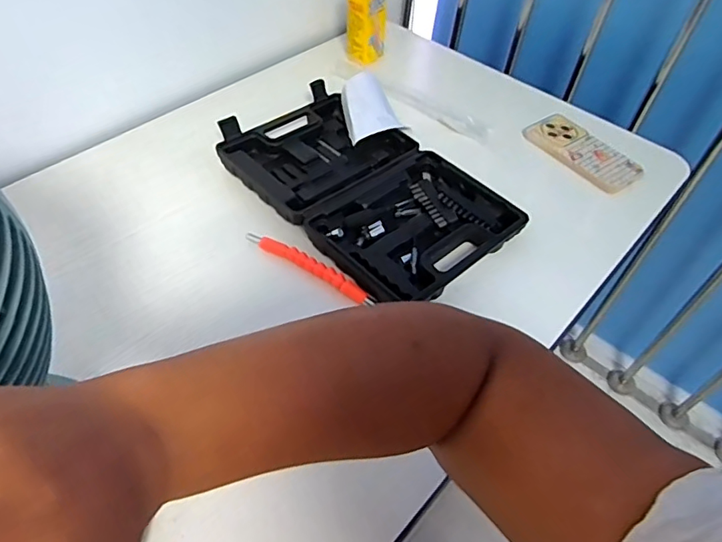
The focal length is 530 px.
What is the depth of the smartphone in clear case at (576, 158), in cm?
73.1
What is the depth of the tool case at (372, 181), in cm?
64.1
